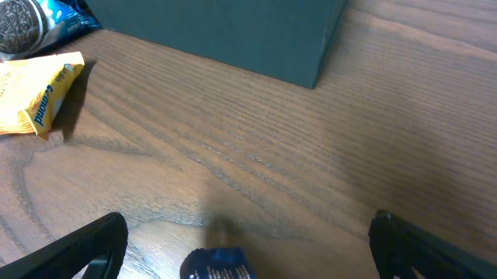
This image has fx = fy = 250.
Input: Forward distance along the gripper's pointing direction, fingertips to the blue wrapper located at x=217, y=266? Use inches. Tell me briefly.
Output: Estimated 0.4 inches.
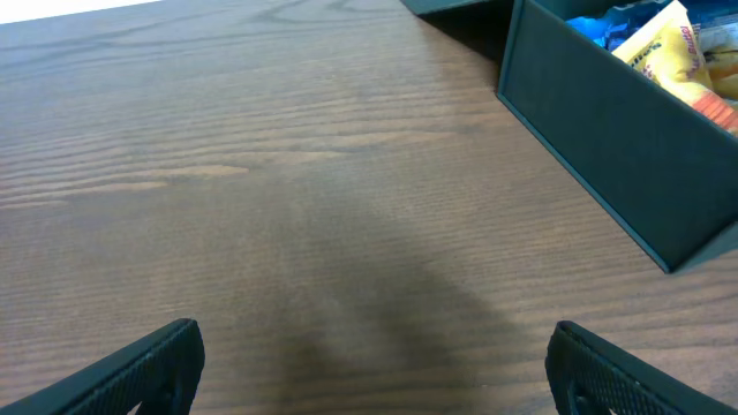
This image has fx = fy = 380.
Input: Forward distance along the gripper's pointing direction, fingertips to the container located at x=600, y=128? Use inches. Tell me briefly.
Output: Estimated 6.0 inches.
